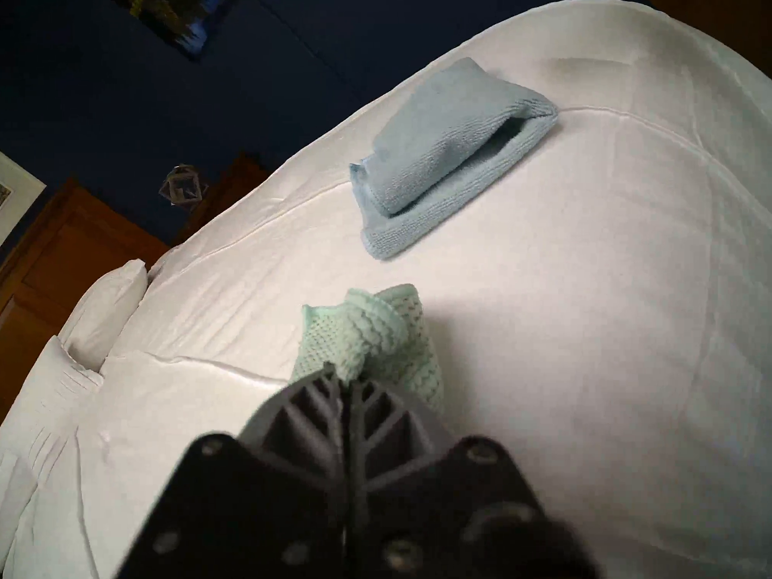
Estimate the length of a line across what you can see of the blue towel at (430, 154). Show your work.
Actual span ≈ 13.9 cm
Edge pixels: (362, 213), (515, 84)
Span in pixels = sqrt((515 - 362)^2 + (213 - 84)^2) = 200 px
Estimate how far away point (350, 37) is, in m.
1.169
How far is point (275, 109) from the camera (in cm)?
156.4
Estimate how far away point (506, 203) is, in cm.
21.0
